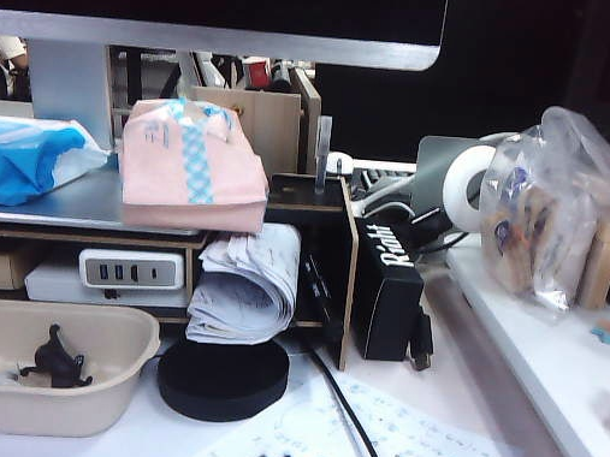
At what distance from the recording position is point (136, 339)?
427 millimetres

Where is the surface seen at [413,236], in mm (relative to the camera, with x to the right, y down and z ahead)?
(124, 9, 621)

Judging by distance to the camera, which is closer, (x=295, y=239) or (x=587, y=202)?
(x=587, y=202)

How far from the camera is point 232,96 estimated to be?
1.973 feet

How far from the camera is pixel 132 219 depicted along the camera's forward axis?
406 mm

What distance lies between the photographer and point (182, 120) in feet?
1.493

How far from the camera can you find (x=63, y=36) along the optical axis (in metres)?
0.445

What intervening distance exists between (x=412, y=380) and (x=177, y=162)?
10.30 inches

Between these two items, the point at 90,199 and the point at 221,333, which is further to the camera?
the point at 90,199

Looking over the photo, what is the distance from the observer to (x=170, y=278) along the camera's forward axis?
0.437 meters

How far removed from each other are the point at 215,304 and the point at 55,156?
18.8 cm

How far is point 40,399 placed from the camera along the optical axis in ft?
1.144

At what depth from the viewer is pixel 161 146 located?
1.389 feet

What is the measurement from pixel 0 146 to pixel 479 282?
1.401 feet

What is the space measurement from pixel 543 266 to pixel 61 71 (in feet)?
1.551

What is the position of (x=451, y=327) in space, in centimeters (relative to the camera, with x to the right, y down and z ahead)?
(15.1, 10.2, 55.4)

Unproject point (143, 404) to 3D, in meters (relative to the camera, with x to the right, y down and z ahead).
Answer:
(-0.118, 0.130, 0.404)

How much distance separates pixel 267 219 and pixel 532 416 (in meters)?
0.284

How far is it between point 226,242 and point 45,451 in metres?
0.184

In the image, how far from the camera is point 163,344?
47.5cm
